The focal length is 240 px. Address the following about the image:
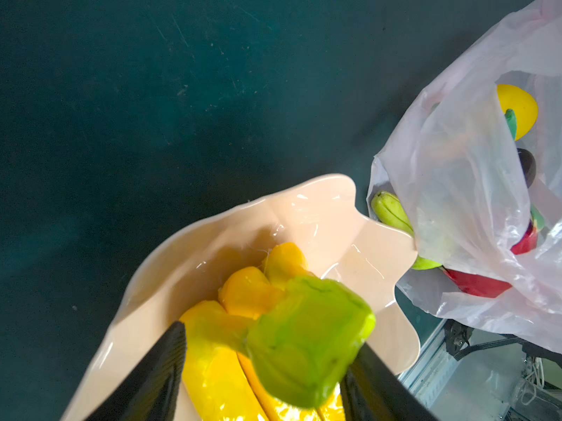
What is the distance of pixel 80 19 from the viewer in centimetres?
10.7

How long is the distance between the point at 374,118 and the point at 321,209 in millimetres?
138

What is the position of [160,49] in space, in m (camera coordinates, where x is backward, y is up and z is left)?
(-0.129, 0.087, 0.070)

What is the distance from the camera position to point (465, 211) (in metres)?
0.158

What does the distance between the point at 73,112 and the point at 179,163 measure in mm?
57

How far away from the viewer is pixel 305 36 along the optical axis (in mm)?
181

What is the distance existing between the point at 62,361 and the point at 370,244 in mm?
211

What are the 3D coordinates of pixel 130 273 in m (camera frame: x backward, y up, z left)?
(-0.139, -0.037, 0.094)

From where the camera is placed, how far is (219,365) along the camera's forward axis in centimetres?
11.0

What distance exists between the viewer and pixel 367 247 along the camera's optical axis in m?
0.191

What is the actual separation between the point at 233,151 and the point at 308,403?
0.137 meters

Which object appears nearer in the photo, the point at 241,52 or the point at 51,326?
the point at 51,326

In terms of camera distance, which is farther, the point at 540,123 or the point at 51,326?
the point at 540,123

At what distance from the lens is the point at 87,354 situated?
0.436ft

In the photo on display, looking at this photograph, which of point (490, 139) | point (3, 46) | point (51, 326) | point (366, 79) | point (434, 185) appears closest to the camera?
point (3, 46)

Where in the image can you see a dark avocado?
(526, 168)

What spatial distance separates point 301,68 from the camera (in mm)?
184

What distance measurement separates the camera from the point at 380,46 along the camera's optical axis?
0.749ft
